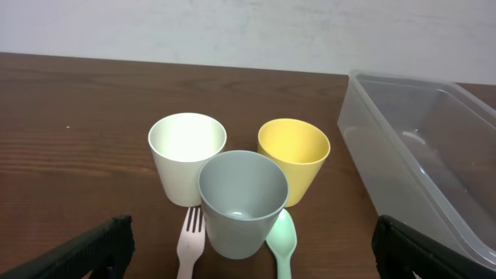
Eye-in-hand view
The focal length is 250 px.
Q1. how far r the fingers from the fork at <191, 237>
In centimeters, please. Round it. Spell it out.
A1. Eighteen centimetres

